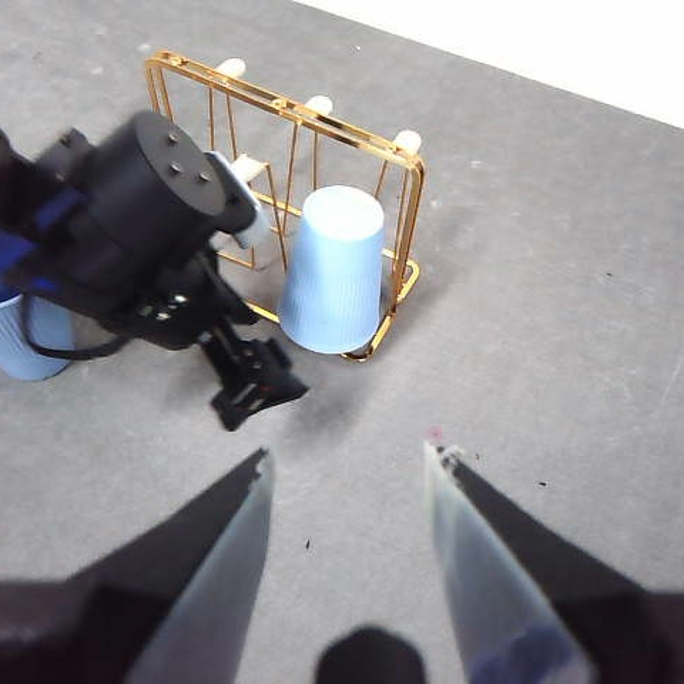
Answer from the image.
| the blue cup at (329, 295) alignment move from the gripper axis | left by 0.9 inches and down by 2.5 inches |
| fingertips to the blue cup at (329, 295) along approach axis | 12.6 inches |
